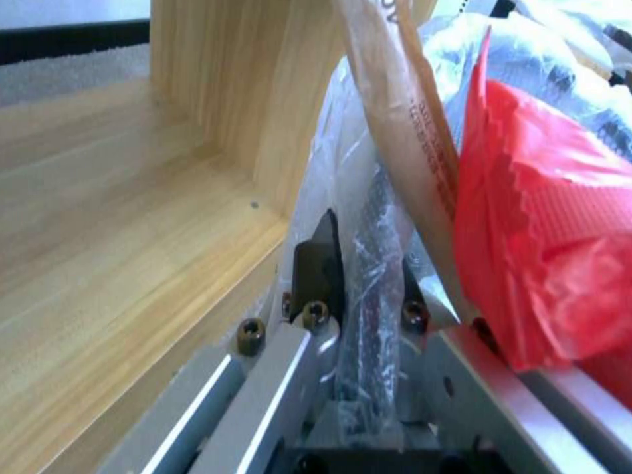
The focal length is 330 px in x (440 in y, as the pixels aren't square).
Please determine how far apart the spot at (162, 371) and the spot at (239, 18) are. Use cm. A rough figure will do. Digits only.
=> 40
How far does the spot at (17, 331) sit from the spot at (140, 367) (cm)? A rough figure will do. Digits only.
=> 12
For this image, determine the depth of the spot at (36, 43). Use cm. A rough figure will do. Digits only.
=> 68
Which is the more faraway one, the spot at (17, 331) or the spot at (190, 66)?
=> spot at (190, 66)
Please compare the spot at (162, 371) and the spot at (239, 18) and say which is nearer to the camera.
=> spot at (162, 371)
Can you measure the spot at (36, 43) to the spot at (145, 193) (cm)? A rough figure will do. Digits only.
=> 46
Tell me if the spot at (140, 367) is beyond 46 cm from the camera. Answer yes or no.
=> no
